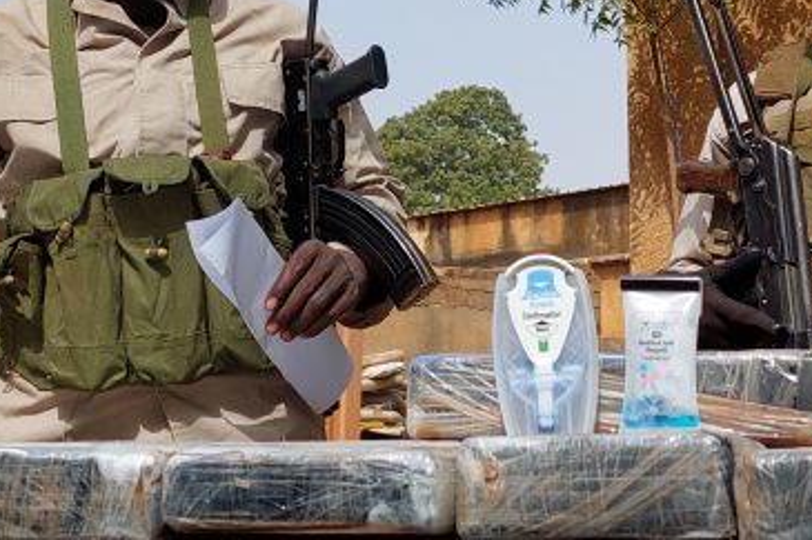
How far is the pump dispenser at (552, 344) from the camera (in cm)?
196.0
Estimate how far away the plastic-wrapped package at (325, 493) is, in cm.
162.5
